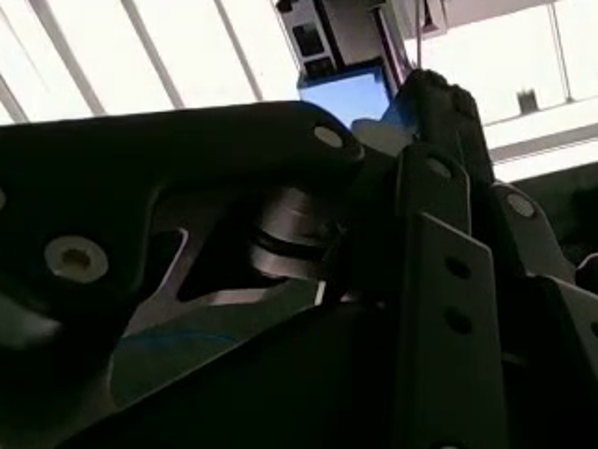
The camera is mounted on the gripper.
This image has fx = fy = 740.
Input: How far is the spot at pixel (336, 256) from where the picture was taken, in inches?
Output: 4.3 inches
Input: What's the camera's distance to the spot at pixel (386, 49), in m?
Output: 0.166 metres
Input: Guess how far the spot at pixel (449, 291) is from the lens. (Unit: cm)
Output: 8.6 centimetres
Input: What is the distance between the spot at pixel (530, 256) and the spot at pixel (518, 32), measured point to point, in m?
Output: 0.238 metres
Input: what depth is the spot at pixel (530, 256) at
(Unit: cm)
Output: 10.6 centimetres
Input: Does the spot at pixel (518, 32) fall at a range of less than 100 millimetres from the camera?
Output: No
